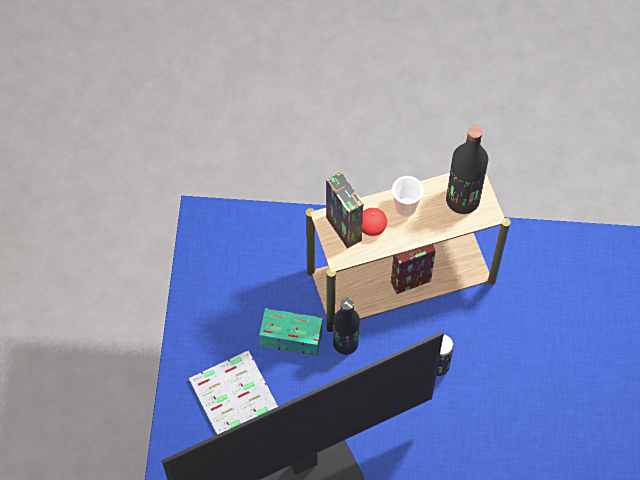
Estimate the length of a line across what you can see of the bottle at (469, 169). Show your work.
Physical size ≈ 7.1 cm
Opposite edges: (451, 166), (485, 172)
Size in the image = sqrt((485 - 451)^2 + (172 - 166)^2) = 35 px
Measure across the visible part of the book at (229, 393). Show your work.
Physical size ≈ 15.1 cm
Opposite edges: (203, 407), (262, 378)
Size in the image = sqrt((262 - 203)^2 + (407 - 378)^2) = 66 px
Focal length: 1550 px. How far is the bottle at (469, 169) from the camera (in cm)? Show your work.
Depth = focal length * physical size / size in the image = 1550 * 7.1 / 35 = 314.4 cm
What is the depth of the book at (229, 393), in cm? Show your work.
Depth = focal length * physical size / size in the image = 1550 * 15.1 / 66 = 354.6 cm
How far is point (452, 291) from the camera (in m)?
3.668
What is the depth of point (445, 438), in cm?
351.7
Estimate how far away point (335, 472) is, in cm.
347.2
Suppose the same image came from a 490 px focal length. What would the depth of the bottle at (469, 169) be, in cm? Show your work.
Depth = focal length * physical size / size in the image = 490 * 7.1 / 35 = 99.4 cm
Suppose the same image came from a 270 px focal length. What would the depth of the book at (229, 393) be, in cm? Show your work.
Depth = focal length * physical size / size in the image = 270 * 15.1 / 66 = 61.8 cm
